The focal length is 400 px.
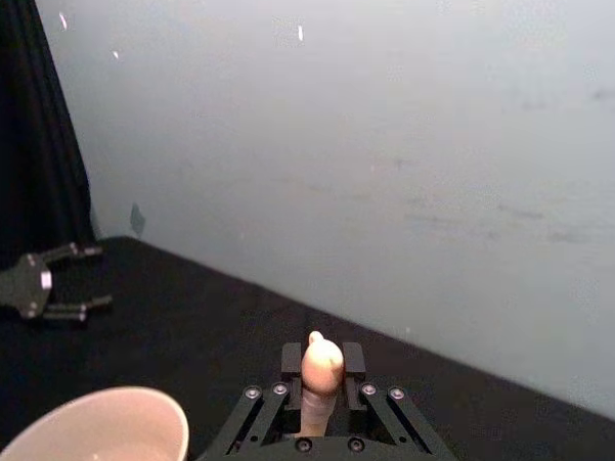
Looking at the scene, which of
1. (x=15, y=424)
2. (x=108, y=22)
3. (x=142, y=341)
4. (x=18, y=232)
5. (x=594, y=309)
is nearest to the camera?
(x=594, y=309)

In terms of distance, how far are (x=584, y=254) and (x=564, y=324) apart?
7.4 cm

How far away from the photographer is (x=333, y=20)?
432mm

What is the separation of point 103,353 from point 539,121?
1.777ft

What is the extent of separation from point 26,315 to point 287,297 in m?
0.328

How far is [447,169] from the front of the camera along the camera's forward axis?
403 mm

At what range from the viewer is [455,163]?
0.396m

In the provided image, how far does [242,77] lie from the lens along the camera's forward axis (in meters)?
0.540

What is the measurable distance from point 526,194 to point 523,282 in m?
0.087

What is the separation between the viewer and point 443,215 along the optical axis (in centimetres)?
42.0

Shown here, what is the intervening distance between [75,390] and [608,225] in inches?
21.59

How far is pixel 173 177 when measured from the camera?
2.350 ft

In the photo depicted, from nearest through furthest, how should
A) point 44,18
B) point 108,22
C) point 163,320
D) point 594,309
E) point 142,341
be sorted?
point 594,309, point 142,341, point 163,320, point 108,22, point 44,18

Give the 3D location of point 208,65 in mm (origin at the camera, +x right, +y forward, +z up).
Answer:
(-143, 574, 237)

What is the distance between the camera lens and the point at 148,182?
2.550ft

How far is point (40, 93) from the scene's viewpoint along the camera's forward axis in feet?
2.827

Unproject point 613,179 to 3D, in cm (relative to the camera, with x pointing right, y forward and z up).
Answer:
(24.4, 32.1, 4.1)

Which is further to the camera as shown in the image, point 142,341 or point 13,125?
point 13,125

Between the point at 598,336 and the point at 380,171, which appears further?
the point at 380,171

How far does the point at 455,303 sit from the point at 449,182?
0.134 metres

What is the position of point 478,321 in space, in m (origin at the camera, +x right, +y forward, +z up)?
(0.183, 0.432, -0.097)

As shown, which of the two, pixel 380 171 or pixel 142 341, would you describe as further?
pixel 142 341

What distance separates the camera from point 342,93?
452 mm
